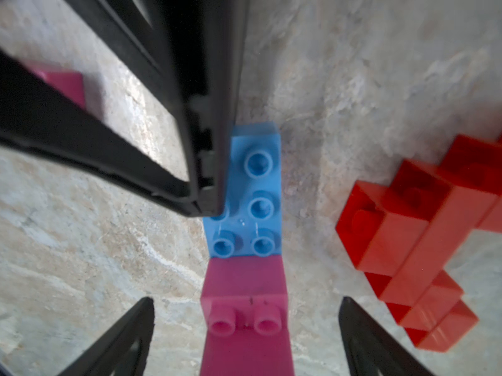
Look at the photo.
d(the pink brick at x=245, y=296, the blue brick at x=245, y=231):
0.9 inches.
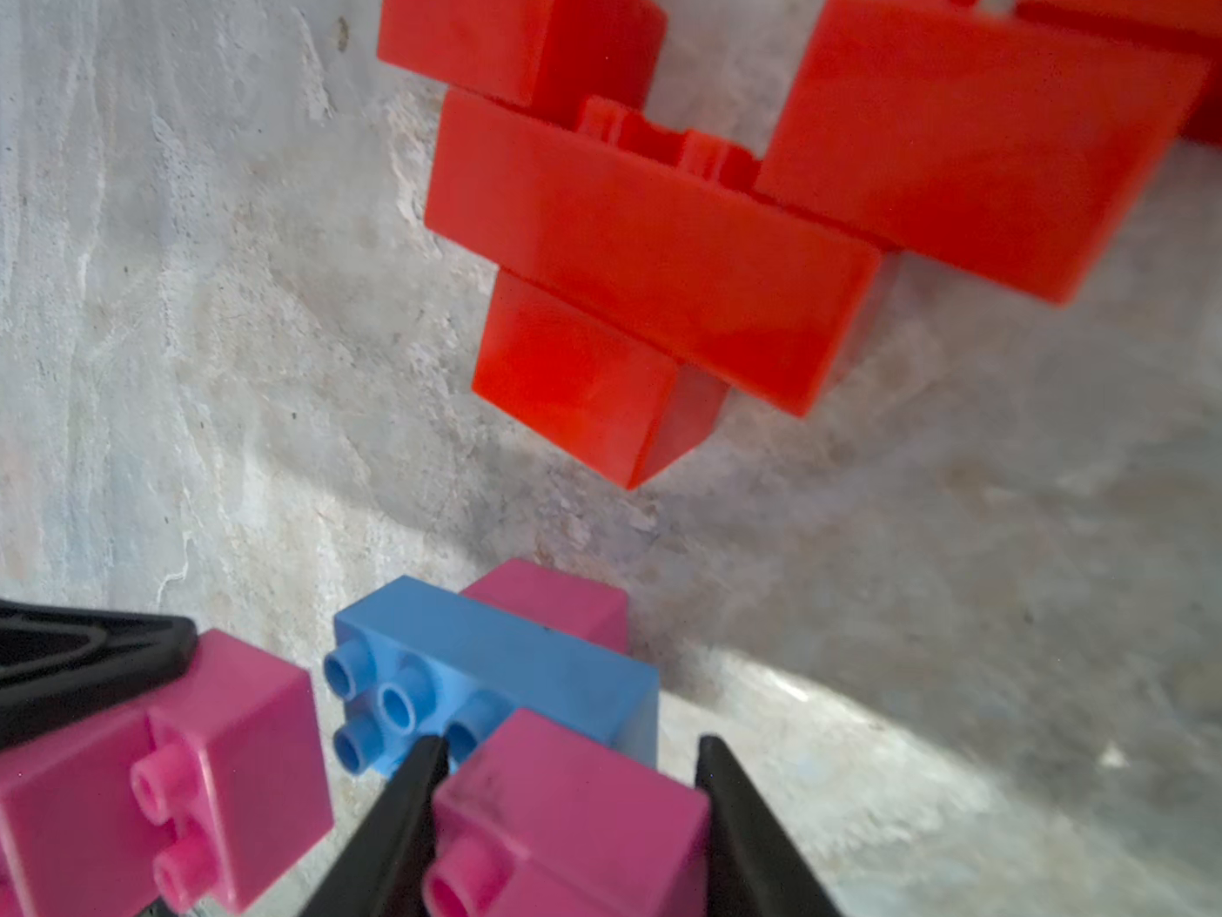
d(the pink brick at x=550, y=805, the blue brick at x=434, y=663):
1.4 inches.
